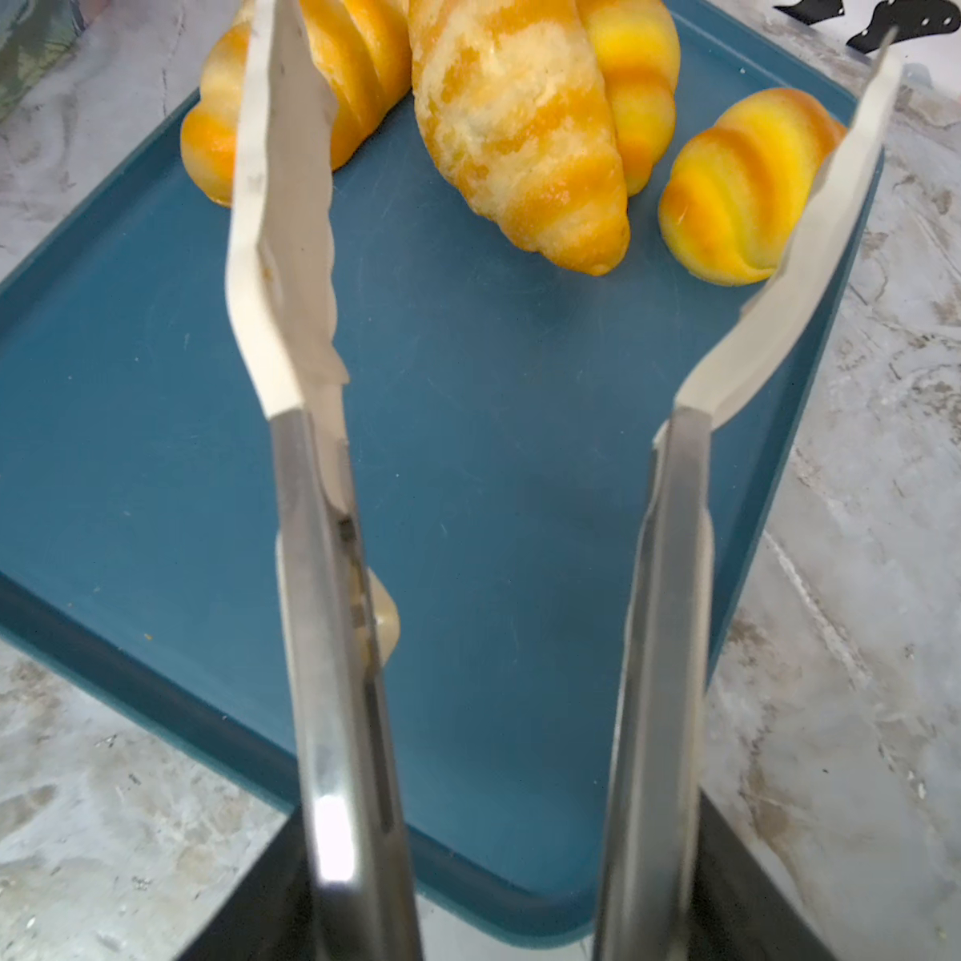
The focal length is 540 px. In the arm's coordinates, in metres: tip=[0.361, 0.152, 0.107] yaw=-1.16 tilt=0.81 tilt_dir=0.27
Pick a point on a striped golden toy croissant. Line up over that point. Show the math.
Striped golden toy croissant: pixel (359, 42)
Spot straight below the gripper: (460, 734)
Gap right in the image ≈ -0.046 m
Gap up in the image ≈ 0.232 m
Image right, in the arm's axes = (cos(yaw), sin(yaw)) = (cos(-1.16), sin(-1.16)) = (0.399, -0.917)
Image up, in the arm's axes = (-sin(yaw), cos(yaw)) = (0.917, 0.399)
Move = gap right × image right + gap up × image up = -0.046 × (0.399, -0.917) + 0.232 × (0.917, 0.399) = (0.194, 0.135) m
New position = tip + move = (0.361, 0.152) + (0.194, 0.135) = (0.555, 0.287) m
Distance to move = √(0.194² + 0.135²) = 0.236 m
Lined up before the move (within 0.02 m)? 0.236 ≥ 0.02, so no
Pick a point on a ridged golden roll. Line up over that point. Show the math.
Ridged golden roll: pixel (743, 171)
Spot straight below the gripper: (460, 734)
Gap right in the image ≈ 0.101 m
Gap up in the image ≈ 0.186 m
Image right, in the arm's axes = (cos(yaw), sin(yaw)) = (cos(-1.16), sin(-1.16)) = (0.399, -0.917)
Image up, in the arm's axes = (-sin(yaw), cos(yaw)) = (0.917, 0.399)
Move = gap right × image right + gap up × image up = 0.101 × (0.399, -0.917) + 0.186 × (0.917, 0.399) = (0.211, -0.018) m
New position = tip + move = (0.361, 0.152) + (0.211, -0.018) = (0.572, 0.134) m
Distance to move = √(0.211² + (-0.018)²) = 0.212 m
Lined up before the move (within 0.02 m)? 0.212 ≥ 0.02, so no
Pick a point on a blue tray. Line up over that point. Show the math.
Blue tray: pixel (60, 472)
Spot straight below the gripper: (460, 734)
Gap right in the image ≈ -0.133 m
Gap up in the image ≈ 0.076 m
Image right, in the arm's axes = (cos(yaw), sin(yaw)) = (cos(-1.16), sin(-1.16)) = (0.399, -0.917)
Image up, in the arm's axes = (-sin(yaw), cos(yaw)) = (0.917, 0.399)
Move = gap right × image right + gap up × image up = -0.133 × (0.399, -0.917) + 0.076 × (0.917, 0.399) = (0.017, 0.152) m
New position = tip + move = (0.361, 0.152) + (0.017, 0.152) = (0.378, 0.304) m
Distance to move = √(0.017² + 0.152²) = 0.153 m
Lined up before the move (within 0.02 m)? 0.153 ≥ 0.02, so no
